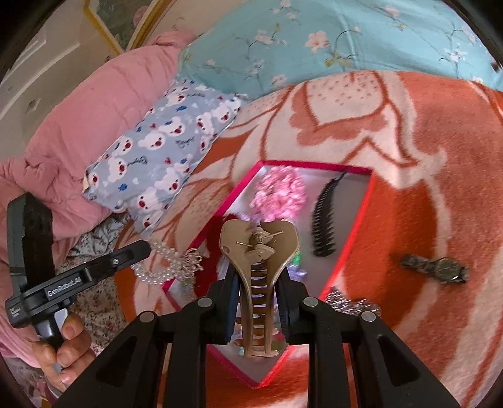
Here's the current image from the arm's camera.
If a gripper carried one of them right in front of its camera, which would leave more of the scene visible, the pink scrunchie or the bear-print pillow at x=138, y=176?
the pink scrunchie
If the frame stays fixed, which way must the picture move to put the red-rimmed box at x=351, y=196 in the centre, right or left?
left
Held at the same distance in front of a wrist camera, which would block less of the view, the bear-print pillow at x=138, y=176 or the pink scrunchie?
the pink scrunchie
